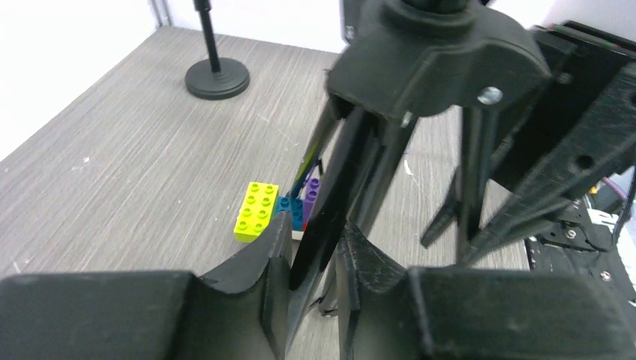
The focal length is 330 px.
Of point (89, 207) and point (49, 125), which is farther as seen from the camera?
point (49, 125)

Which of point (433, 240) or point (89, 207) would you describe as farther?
point (89, 207)

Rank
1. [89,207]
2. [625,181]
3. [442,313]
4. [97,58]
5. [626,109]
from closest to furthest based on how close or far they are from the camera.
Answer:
1. [442,313]
2. [626,109]
3. [89,207]
4. [625,181]
5. [97,58]

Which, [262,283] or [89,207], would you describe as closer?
[262,283]

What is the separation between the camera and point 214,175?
1.448 feet

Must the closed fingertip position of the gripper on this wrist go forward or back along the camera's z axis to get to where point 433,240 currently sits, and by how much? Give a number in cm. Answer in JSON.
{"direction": "forward", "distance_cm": 4.3}

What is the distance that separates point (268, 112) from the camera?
0.534 meters

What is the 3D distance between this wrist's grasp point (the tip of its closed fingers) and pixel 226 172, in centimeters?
32.3

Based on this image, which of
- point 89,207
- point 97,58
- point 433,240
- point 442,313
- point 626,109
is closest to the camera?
point 442,313

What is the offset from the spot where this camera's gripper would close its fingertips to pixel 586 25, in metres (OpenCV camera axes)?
(0.132, -0.094, 0.005)

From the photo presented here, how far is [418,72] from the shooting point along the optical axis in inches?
3.47

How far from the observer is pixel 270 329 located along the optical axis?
8.4 cm

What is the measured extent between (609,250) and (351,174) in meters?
0.447

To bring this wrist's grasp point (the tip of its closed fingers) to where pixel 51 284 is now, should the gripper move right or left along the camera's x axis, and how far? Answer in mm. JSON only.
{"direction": "left", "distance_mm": 25}

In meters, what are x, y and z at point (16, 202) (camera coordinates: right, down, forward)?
(-0.374, 0.026, 0.397)

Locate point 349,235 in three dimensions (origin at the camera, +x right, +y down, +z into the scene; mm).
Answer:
(11, 18, 112)

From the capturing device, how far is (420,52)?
0.290 feet

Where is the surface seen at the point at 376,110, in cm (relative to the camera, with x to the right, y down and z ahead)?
(1.6, -1.9, 8.8)

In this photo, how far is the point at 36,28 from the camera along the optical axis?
47.4 cm

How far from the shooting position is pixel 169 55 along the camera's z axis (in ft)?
2.053

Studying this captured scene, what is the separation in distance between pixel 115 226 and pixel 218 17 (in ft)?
1.667

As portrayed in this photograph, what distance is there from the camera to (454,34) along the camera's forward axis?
0.292 ft

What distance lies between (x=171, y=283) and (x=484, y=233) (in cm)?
17.0

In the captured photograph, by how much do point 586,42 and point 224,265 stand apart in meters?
0.180

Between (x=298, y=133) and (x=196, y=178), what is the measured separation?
0.166 metres

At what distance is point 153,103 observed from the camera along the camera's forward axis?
0.532 m

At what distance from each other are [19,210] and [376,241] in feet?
1.432
